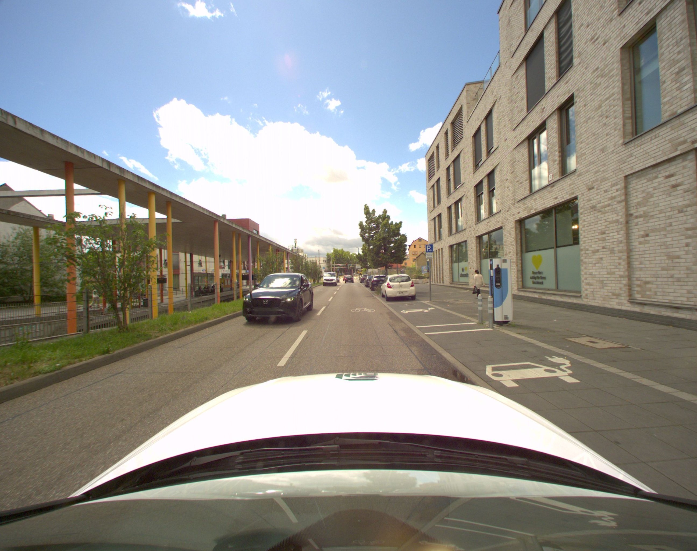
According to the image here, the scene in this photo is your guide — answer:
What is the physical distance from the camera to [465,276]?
20095 millimetres

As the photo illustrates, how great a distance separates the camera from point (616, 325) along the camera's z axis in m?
6.20

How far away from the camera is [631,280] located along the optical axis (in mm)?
6859

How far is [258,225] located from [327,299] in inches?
2433

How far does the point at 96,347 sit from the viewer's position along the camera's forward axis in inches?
195

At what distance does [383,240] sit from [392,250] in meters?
0.95

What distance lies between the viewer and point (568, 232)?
9.74 metres

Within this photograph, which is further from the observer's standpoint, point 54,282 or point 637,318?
point 54,282

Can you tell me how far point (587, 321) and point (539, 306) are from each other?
3028 mm

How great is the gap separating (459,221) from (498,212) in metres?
7.16

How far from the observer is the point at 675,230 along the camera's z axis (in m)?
5.81

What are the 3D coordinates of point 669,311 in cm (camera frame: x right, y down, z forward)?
(716, 84, 592)

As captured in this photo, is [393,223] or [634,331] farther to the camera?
[393,223]

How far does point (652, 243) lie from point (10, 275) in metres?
45.8

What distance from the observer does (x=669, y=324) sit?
5879mm

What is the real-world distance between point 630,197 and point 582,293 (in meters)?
3.05

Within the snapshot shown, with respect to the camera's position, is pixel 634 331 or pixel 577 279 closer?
pixel 634 331

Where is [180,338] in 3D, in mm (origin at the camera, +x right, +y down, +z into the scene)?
(-4303, 1587, 6482)

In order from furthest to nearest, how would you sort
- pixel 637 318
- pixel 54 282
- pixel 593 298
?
pixel 54 282 → pixel 593 298 → pixel 637 318

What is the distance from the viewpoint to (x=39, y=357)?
13.9 ft

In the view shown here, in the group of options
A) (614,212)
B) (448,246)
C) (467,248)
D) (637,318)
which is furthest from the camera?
(448,246)

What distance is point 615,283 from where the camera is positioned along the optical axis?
7238mm

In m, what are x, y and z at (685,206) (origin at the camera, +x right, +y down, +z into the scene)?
(7.11, -1.42, 5.59)
